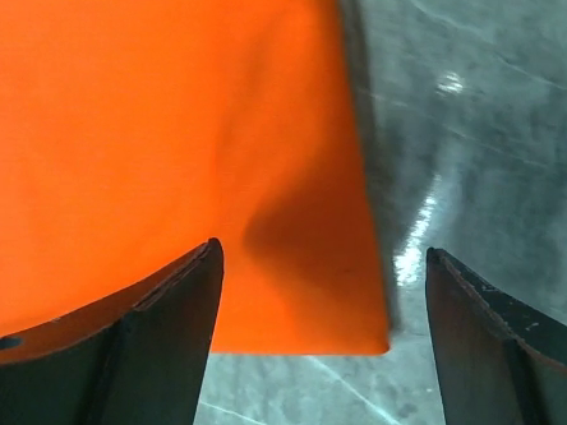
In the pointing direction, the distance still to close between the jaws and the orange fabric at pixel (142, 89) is 6.0 centimeters.
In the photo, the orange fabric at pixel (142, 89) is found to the left of the gripper.
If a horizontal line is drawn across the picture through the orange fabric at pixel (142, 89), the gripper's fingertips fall below it.
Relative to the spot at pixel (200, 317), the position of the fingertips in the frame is higher.
